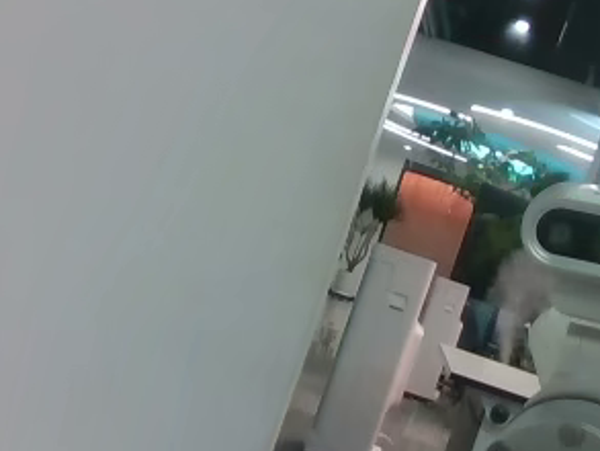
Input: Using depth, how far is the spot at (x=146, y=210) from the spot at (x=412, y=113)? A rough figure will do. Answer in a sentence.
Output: The spot at (x=412, y=113) lies at a distance from the spot at (x=146, y=210) of about 496 cm.
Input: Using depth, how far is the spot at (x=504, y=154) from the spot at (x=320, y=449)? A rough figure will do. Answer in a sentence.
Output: The spot at (x=320, y=449) lies at a distance from the spot at (x=504, y=154) of about 222 cm.
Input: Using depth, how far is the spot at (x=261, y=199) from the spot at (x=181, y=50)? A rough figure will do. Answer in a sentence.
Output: The spot at (x=181, y=50) lies at a distance from the spot at (x=261, y=199) of about 10 cm.
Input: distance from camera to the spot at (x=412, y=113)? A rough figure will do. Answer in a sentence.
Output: The distance from the camera to the spot at (x=412, y=113) is 567 cm.
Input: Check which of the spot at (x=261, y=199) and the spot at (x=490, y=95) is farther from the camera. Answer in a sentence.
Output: Looking at the spot at (x=261, y=199) and the spot at (x=490, y=95), the one further back is the spot at (x=490, y=95).
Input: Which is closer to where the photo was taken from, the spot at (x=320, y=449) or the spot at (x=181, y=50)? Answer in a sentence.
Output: Of the spot at (x=320, y=449) and the spot at (x=181, y=50), the lower depth value goes to the spot at (x=181, y=50).
